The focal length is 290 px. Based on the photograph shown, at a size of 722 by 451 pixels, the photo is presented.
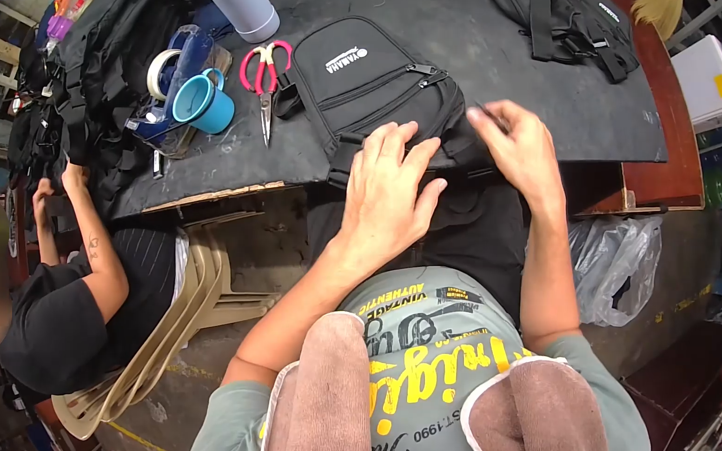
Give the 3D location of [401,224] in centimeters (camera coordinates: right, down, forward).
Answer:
(4.2, -0.1, 29.4)

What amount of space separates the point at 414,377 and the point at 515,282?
292 millimetres

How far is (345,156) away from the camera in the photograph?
360 millimetres

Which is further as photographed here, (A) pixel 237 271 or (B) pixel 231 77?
(A) pixel 237 271

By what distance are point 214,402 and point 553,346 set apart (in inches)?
17.12

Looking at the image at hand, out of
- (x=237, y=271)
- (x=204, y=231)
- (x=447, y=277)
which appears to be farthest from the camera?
(x=237, y=271)

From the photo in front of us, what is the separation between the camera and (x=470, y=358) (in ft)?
0.78

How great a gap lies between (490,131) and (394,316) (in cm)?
24.7

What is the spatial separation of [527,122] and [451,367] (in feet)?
0.90

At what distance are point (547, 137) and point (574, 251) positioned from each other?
598 millimetres

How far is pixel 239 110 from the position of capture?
0.41 m

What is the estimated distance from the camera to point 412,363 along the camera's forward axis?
0.831ft

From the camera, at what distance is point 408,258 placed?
0.49m

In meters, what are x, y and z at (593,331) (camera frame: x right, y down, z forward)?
(1.212, 0.559, 1.041)

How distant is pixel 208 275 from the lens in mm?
745

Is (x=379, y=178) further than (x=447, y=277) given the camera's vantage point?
No

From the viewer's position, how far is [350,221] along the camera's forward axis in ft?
1.01

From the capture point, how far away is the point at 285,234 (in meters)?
1.25

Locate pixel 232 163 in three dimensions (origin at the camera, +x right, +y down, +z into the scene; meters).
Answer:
(-0.202, -0.097, 0.409)

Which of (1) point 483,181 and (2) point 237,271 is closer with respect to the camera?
(1) point 483,181

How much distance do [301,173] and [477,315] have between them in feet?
1.01

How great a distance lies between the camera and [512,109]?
28.8 cm

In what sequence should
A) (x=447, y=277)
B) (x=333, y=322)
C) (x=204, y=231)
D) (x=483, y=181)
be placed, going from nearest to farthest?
(x=333, y=322) → (x=447, y=277) → (x=483, y=181) → (x=204, y=231)
